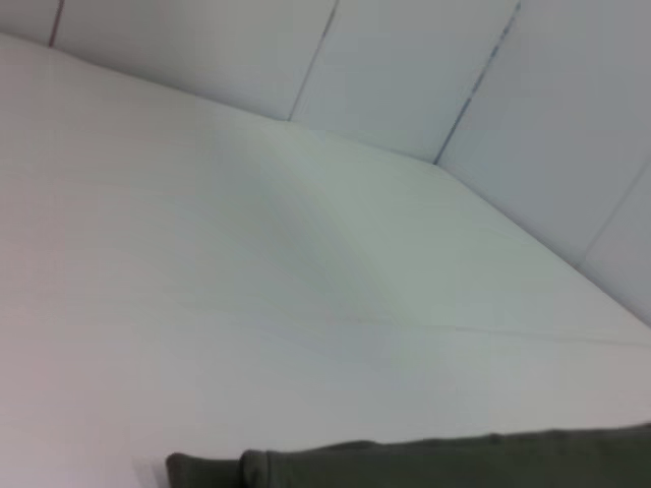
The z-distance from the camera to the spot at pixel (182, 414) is 352 mm.
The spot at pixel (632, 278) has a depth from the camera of 970 mm.
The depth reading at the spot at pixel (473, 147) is 1239 mm.
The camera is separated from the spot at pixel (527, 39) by 1161 mm.
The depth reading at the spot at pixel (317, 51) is 1017 mm.
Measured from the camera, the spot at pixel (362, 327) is 534 mm away.
